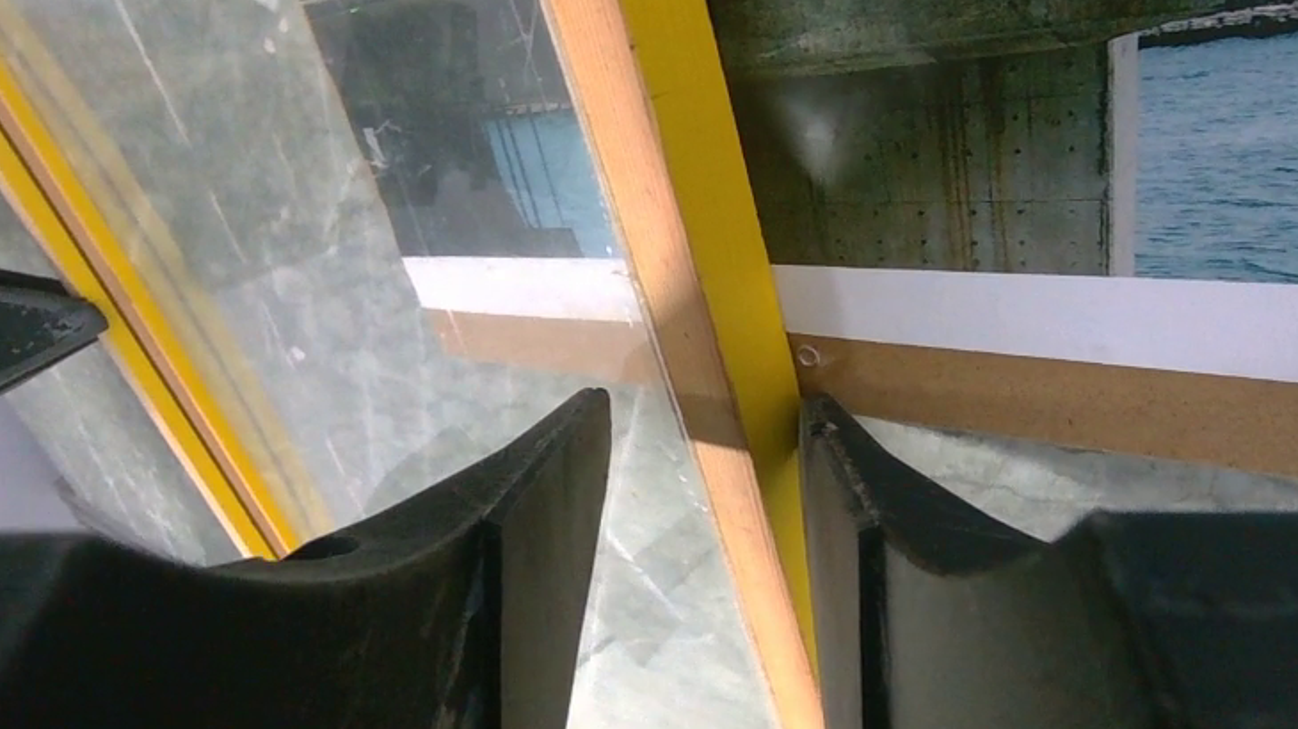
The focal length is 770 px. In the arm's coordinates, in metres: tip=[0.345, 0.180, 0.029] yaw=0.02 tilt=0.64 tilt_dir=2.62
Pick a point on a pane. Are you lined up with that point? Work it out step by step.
Pane: at (312, 125)
Going straight down, the gripper lands at: (702, 406)
Error right in the image ≈ -0.132 m
Error up in the image ≈ 0.030 m
Image right, in the arm's axes = (cos(yaw), sin(yaw)) = (cos(0.02), sin(0.02)) = (1.000, 0.020)
Image up, in the arm's axes = (-sin(yaw), cos(yaw)) = (-0.020, 1.000)
Move = error right × image right + error up × image up = -0.132 × (1.000, 0.020) + 0.030 × (-0.020, 1.000) = (-0.133, 0.027) m
Goal = tip + move = (0.345, 0.180) + (-0.133, 0.027) = (0.212, 0.207) m
Distance to move = √((-0.133)² + 0.027²) = 0.136 m
Lined up (within 0.02 m)? 0.136 ≥ 0.02, so no
